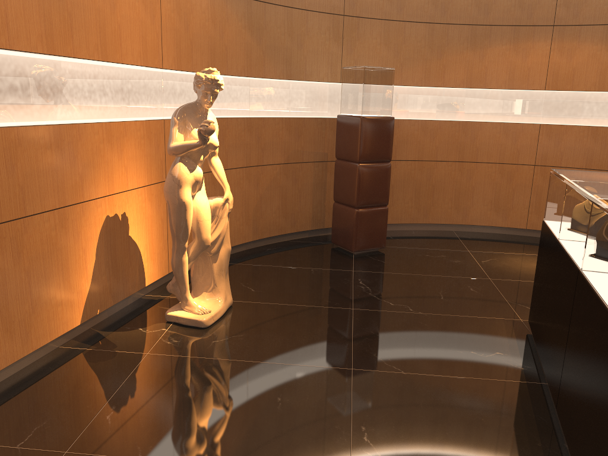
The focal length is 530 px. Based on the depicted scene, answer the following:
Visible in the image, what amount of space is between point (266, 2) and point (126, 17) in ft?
6.60

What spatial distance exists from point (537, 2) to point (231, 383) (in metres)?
5.76

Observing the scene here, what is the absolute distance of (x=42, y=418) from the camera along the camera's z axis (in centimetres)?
272

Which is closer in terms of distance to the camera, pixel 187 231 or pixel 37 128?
pixel 37 128

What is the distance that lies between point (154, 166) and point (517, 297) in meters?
3.33

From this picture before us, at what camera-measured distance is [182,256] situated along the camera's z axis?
381 cm

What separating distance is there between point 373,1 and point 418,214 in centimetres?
269

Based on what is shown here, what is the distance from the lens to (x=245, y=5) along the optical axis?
5.18 m

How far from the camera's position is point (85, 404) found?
286 centimetres

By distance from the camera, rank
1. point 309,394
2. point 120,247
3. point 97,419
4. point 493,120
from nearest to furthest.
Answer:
1. point 97,419
2. point 309,394
3. point 120,247
4. point 493,120

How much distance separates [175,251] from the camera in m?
3.80

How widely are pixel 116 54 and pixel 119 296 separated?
177cm

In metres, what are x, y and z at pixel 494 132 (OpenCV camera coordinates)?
(2.42, -1.21, 6.68)

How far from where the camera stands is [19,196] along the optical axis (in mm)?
2986

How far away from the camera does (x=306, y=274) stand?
16.7ft

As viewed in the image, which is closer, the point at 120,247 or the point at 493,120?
the point at 120,247

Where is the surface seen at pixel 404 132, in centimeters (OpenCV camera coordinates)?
(127, -121, 664)

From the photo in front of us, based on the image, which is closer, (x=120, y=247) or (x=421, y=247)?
(x=120, y=247)

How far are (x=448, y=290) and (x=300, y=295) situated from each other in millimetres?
1377

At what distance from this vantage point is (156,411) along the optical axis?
281 centimetres

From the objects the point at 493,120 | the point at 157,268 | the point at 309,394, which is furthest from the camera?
the point at 493,120

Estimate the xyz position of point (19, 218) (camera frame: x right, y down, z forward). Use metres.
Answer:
(-1.62, -0.05, 3.00)

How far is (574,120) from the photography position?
640 cm
